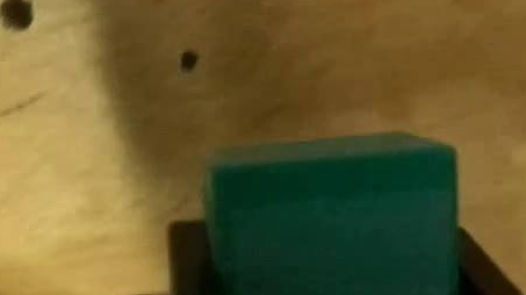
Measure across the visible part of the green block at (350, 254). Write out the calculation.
Real span: about 4.2 cm
Edge pixels: (214, 266), (459, 245)
Span in the image = sqrt((459 - 214)^2 + (266 - 245)^2) = 246 px
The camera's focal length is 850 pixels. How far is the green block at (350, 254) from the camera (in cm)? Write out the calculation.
Distance from the camera = focal length * real span / span in the image = 850 * 4.2 / 246 = 14.5 cm
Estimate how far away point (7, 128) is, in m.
0.26
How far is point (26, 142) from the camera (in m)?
0.26
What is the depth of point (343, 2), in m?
0.23
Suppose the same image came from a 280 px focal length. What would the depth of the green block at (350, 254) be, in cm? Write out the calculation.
Distance from the camera = focal length * real span / span in the image = 280 * 4.2 / 246 = 4.8 cm
